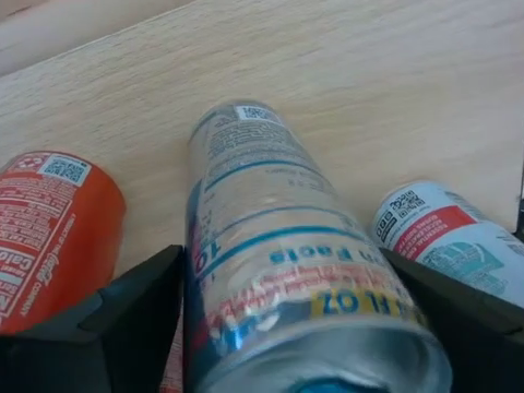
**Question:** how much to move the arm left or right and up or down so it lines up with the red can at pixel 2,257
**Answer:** Left by 8.0 cm; up by 0.5 cm

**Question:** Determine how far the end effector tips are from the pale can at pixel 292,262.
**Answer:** 4.4 cm

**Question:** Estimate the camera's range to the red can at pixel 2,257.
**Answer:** 10.1 cm

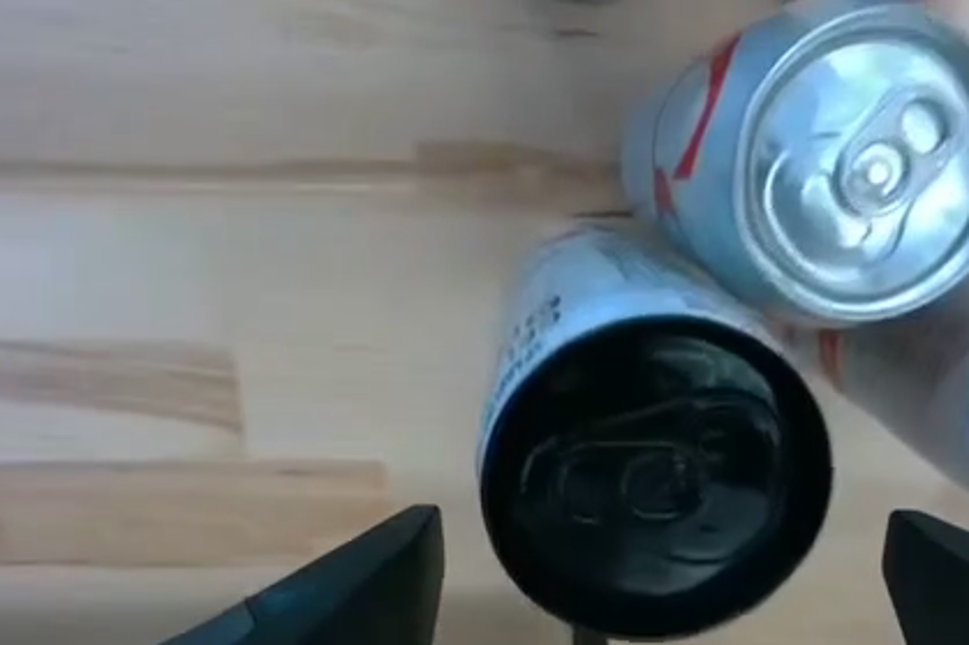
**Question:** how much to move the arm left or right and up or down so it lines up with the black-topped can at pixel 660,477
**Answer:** Left by 0.1 cm; up by 0.7 cm

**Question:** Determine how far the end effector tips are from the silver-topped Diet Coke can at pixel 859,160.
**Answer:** 7.7 cm

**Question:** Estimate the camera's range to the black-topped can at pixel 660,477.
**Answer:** 11.2 cm

